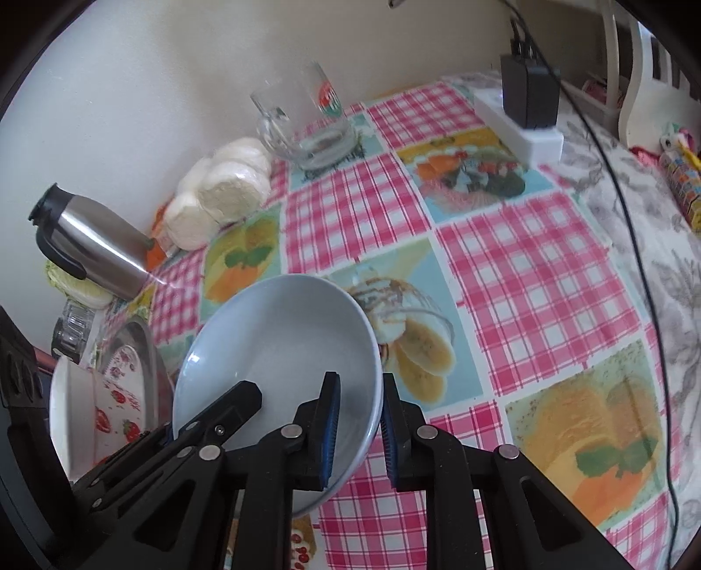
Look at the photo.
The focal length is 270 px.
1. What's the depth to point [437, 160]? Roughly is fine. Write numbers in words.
Twenty-one centimetres
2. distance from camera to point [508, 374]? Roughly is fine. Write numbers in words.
Thirteen centimetres
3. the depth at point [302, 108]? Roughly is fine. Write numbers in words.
Twenty-one centimetres
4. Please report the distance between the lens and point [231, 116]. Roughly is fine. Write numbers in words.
Thirty-four centimetres
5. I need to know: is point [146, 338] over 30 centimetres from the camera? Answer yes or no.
No
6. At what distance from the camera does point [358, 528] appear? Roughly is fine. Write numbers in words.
Thirteen centimetres
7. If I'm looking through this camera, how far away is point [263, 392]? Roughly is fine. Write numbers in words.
Fourteen centimetres
